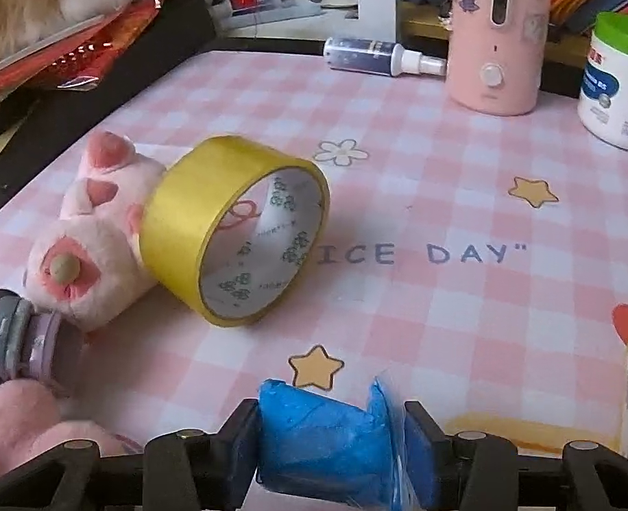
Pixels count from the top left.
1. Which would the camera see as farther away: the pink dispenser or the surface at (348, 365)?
pink dispenser
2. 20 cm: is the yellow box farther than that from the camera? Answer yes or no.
No yellow box in view.
